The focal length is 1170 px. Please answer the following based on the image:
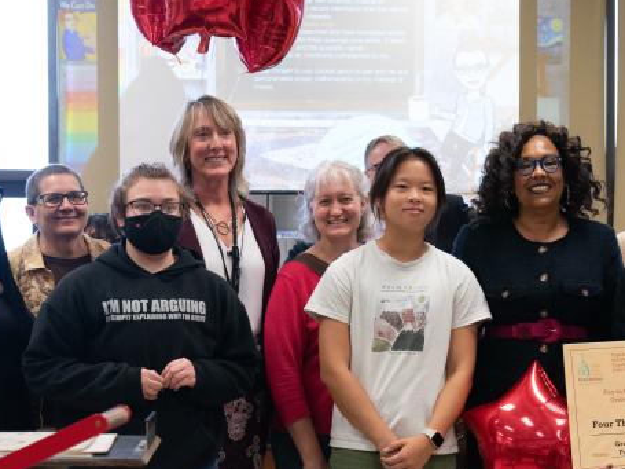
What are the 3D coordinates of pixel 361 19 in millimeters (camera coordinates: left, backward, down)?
(-279, -6585, -1188)

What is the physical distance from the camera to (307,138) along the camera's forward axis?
6.59 metres

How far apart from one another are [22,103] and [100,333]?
13.9 ft

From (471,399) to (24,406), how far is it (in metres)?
1.30

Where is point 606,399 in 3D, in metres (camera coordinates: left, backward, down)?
(-0.70, -2.74, 0.39)

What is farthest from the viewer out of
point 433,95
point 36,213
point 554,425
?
point 433,95

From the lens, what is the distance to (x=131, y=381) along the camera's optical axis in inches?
118

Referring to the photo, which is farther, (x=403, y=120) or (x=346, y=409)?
(x=403, y=120)

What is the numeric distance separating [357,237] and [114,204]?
77 cm

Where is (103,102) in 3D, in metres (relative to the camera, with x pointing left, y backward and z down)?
(1.19, -6.94, -0.75)

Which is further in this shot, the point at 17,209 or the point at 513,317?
the point at 17,209

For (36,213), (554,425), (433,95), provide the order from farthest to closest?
(433,95)
(36,213)
(554,425)

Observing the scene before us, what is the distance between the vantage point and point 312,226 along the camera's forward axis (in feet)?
12.2

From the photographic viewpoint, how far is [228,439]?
350 cm

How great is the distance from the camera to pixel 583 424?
273 cm

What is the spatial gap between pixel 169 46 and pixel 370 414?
1238 millimetres

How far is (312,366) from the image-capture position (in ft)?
11.3

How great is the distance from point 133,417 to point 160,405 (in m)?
0.07

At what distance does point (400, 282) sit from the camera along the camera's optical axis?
127 inches

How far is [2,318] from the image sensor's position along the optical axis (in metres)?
3.43

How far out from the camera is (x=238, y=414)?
352cm

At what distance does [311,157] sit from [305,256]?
3.05 meters

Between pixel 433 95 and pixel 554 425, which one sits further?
pixel 433 95
